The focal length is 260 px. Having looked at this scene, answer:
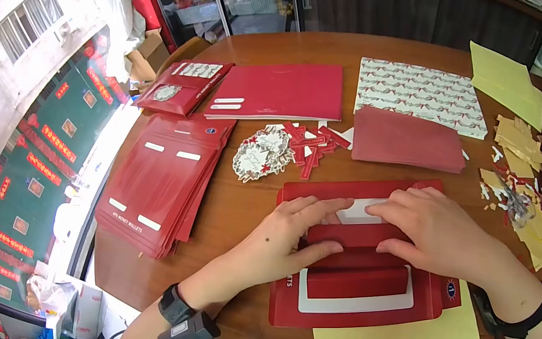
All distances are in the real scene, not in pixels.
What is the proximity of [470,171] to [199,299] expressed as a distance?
0.44 m

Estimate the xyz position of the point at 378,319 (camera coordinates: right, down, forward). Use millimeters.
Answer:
(126, 184, 257)

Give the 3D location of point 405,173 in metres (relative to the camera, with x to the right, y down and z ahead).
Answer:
(0.204, 0.005, 0.357)

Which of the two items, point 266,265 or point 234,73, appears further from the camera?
point 234,73

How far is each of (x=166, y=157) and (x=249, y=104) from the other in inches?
7.28

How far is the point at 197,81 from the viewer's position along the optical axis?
564mm

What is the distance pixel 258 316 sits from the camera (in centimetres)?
29.2

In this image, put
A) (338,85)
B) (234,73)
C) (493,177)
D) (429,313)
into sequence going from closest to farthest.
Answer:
(429,313)
(493,177)
(338,85)
(234,73)

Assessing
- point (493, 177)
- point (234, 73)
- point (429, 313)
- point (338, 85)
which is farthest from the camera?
point (234, 73)

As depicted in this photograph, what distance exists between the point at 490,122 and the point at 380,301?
0.40 metres

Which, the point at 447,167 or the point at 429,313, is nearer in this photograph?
the point at 429,313

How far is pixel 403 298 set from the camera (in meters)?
0.26

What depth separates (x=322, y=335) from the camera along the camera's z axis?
26.2 centimetres

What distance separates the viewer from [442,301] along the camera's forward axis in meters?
0.24

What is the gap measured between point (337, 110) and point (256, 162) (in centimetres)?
17.4

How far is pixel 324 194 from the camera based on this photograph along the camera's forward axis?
0.36m

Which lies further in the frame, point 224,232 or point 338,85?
point 338,85

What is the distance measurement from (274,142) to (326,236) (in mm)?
189

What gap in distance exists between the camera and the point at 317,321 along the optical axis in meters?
0.27

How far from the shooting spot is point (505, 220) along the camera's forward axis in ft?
0.89

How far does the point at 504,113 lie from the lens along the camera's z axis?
36.8 centimetres

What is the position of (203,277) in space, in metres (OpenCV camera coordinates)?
(-0.081, 0.122, 0.271)

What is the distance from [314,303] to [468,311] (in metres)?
0.21
